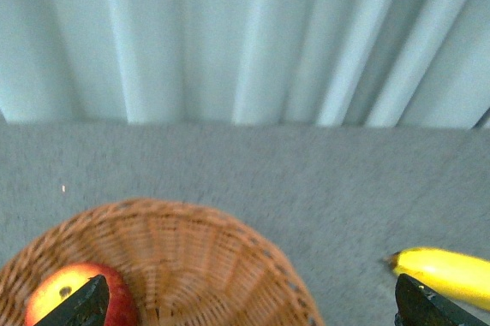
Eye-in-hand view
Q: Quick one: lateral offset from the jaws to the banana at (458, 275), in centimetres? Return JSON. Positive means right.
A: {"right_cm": 20.3}
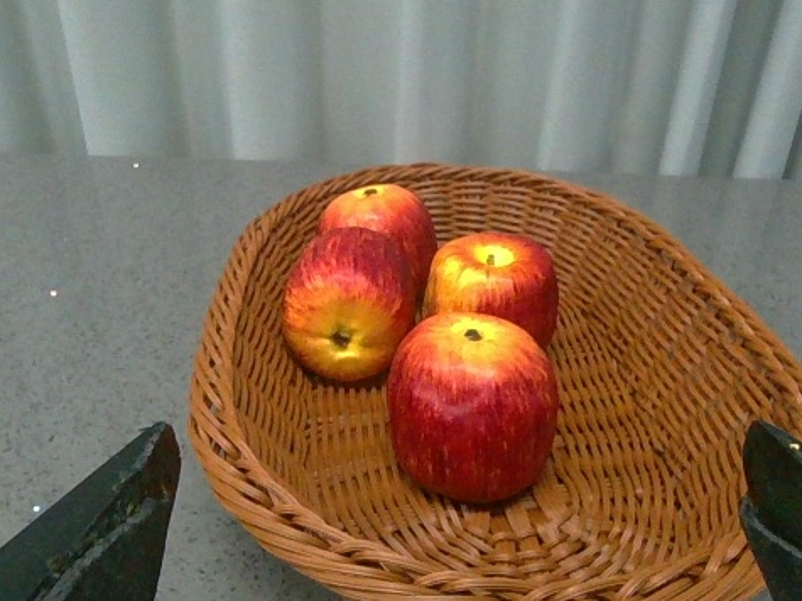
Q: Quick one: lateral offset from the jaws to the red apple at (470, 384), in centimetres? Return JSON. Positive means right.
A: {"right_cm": 2.1}
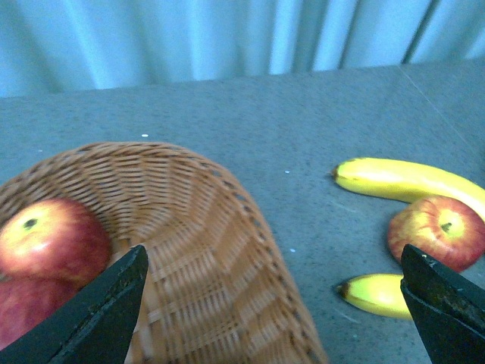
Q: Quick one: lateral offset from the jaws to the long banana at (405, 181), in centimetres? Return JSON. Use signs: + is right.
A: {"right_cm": 15.8}
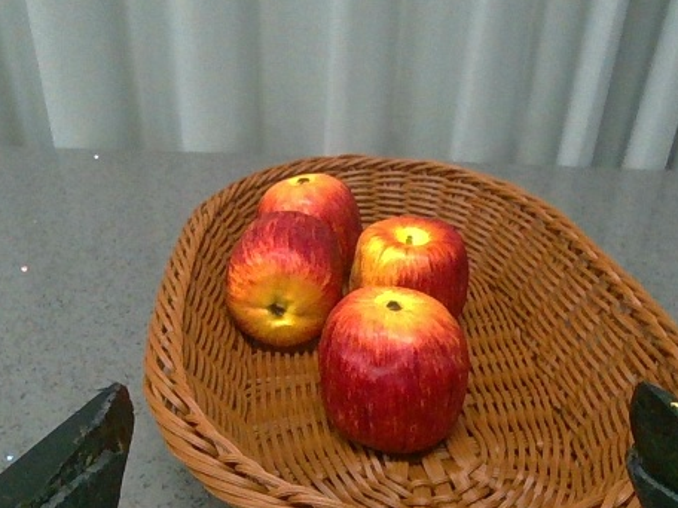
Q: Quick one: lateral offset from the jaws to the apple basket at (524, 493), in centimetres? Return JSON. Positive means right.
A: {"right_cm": 7.8}
